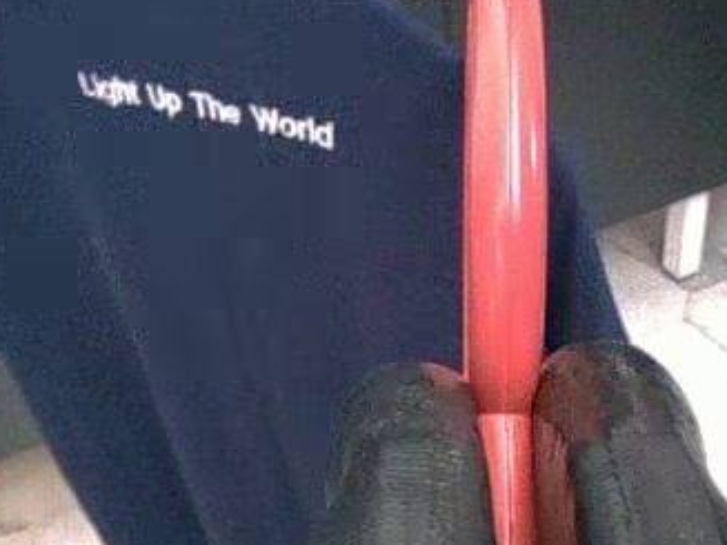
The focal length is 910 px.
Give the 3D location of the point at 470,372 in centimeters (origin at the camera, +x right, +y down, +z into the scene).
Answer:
(1.3, 1.2, 10.4)

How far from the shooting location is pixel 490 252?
0.335 feet

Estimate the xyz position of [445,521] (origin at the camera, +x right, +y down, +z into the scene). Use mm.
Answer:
(6, 19, 66)

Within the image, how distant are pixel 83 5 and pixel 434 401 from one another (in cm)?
25.6

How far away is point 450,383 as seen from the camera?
0.096 metres

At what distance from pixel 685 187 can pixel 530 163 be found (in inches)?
35.71

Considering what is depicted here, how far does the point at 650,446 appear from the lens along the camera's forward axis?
0.069 m

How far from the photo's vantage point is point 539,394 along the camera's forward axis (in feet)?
0.321

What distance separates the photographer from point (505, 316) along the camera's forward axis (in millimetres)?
102

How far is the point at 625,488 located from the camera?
0.213ft

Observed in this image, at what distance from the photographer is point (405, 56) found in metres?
0.257

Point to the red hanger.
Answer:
[503, 145]

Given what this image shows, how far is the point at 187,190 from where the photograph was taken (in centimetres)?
34.0
